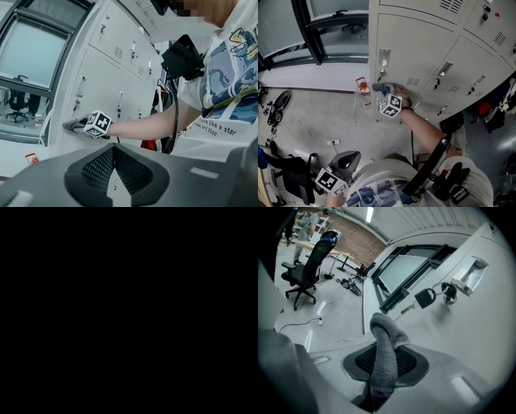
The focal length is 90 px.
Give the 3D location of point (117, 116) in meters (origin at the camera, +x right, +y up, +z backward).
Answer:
(-0.081, -0.095, -0.614)

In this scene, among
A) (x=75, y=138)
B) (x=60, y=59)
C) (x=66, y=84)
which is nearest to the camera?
(x=66, y=84)

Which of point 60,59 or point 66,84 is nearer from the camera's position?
point 66,84

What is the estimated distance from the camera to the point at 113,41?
0.486m

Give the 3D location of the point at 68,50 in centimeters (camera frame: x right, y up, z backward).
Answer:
(-73.1, 66.4, -80.6)

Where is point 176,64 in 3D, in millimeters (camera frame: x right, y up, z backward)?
(110, 87, -180)

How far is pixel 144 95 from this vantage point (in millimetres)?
849

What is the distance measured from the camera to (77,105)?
1.283 ft

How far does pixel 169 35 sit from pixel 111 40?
183.2 centimetres

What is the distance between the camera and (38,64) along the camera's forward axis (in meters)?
0.617

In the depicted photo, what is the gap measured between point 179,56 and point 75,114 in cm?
47.5

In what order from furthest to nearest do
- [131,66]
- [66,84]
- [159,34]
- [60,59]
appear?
1. [159,34]
2. [60,59]
3. [131,66]
4. [66,84]

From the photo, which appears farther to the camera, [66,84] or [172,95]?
[172,95]

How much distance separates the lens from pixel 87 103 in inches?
17.02

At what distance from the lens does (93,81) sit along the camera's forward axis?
436 mm

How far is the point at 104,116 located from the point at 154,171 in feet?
0.935

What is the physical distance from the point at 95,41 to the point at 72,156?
536 millimetres

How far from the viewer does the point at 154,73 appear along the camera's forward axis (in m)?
0.942

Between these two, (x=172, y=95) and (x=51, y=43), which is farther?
(x=172, y=95)

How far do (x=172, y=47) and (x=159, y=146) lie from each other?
1778 millimetres

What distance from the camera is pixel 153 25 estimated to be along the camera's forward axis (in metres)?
1.565

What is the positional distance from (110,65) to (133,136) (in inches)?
16.85

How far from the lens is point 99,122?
0.293 m
